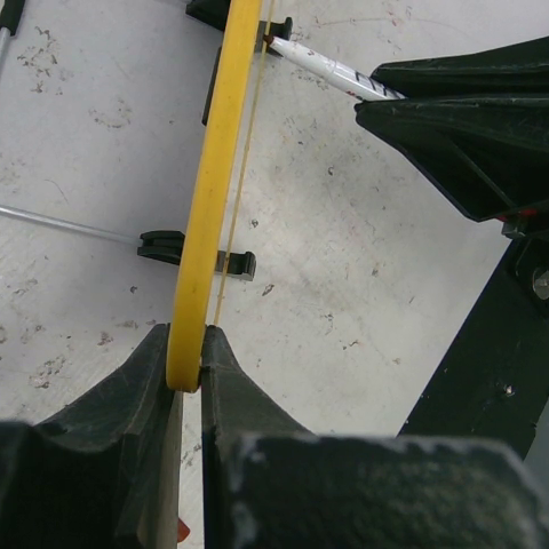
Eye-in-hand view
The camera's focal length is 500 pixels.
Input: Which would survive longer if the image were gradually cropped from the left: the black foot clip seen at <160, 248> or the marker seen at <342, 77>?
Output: The marker.
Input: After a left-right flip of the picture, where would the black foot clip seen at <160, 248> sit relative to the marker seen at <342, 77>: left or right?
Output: Right.
